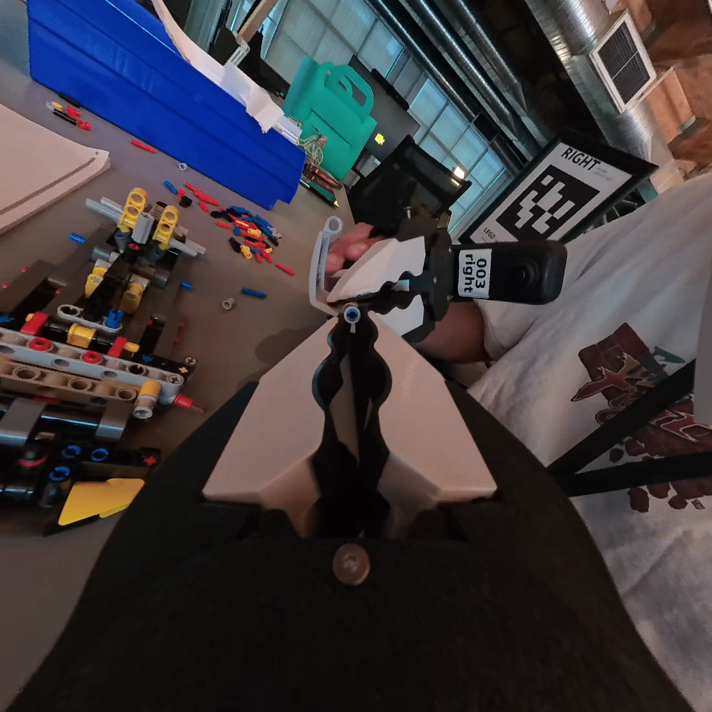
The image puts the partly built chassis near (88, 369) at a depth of 12.5 cm.
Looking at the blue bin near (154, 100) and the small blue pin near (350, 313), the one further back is the blue bin.
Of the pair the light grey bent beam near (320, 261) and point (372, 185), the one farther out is point (372, 185).
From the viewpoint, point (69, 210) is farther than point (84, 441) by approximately 10.4 cm.
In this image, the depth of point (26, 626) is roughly 8.9 cm.
